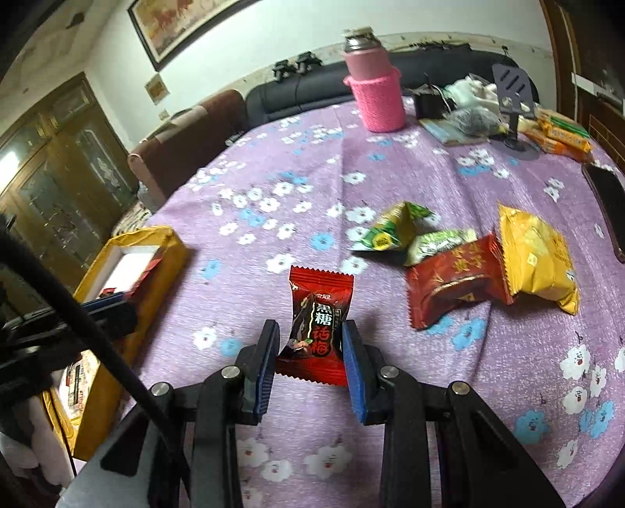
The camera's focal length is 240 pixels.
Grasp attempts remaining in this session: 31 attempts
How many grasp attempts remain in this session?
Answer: 31 attempts
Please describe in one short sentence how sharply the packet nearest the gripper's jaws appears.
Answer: The packet appears reasonably sharp, with its printed design clearly visible.
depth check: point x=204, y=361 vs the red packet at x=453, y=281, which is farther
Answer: Point x=204, y=361.
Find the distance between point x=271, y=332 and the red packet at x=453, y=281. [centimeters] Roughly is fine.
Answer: Roughly 10 cm.
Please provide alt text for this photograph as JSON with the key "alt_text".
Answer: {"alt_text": "A black gripper reaches towards colourful snack packets on a table covered with a purple floral cloth."}
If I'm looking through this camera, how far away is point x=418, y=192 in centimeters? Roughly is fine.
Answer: Roughly 21 cm.
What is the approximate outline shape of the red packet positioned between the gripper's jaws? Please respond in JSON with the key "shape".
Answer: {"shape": "rectangular"}
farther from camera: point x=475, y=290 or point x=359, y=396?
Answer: Point x=475, y=290.
